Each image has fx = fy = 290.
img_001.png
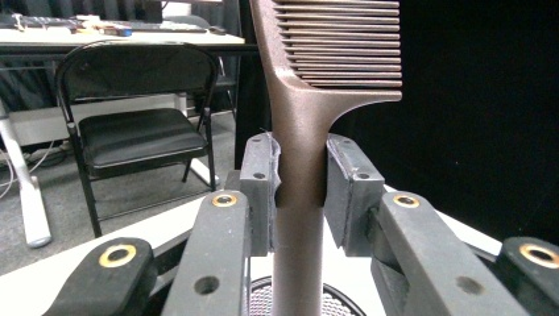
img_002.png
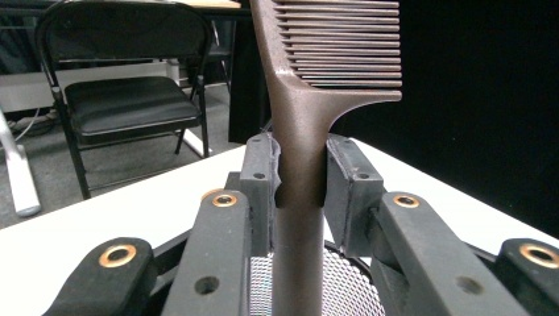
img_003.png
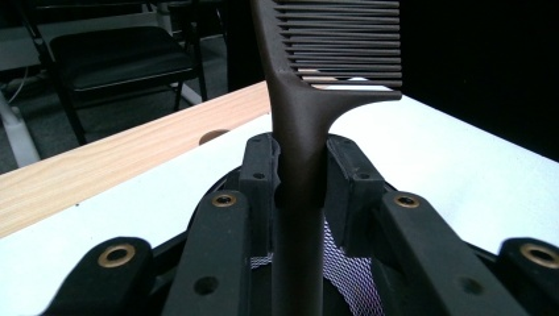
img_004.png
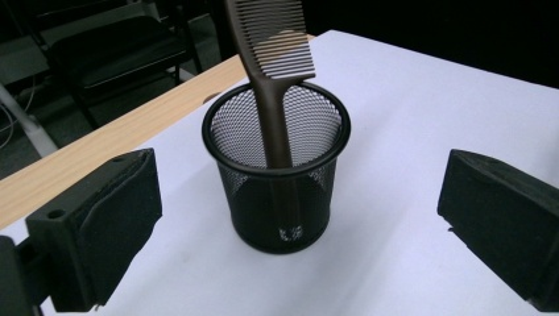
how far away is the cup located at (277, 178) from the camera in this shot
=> About 5.7 inches from the camera.
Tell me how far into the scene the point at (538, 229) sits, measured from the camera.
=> It's 2.4 inches away.
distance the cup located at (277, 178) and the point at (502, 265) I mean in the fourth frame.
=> My estimate is 3.8 inches.
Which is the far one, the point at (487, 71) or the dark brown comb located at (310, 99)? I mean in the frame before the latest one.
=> My answer is the point at (487, 71).
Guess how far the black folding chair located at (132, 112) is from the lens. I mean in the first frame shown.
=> That's 46.0 inches.
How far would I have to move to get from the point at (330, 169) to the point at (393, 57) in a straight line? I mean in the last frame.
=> They're about 12.9 inches apart.
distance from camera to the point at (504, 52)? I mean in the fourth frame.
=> 32.2 inches, roughly.
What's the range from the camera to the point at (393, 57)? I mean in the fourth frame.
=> Estimated at 16.8 inches.
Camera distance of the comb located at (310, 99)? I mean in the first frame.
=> 3.8 inches.
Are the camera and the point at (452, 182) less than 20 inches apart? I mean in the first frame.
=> Nope
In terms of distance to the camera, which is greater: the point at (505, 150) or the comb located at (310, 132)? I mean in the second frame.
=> The point at (505, 150).
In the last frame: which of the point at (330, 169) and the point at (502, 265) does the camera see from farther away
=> The point at (330, 169) is the farther one.
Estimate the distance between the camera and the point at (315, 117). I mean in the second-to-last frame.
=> It's roughly 3.9 inches from the lens.
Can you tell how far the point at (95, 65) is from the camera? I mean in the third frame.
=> About 33.4 inches.
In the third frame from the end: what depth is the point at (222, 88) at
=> Close to 92.0 inches.
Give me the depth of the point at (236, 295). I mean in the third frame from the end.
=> Estimated at 1.9 inches.
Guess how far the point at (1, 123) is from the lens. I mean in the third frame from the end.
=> I'd estimate 44.9 inches.
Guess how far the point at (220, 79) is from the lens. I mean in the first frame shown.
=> Roughly 75.0 inches.
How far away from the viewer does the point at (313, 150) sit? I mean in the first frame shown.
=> The depth is 3.9 inches.
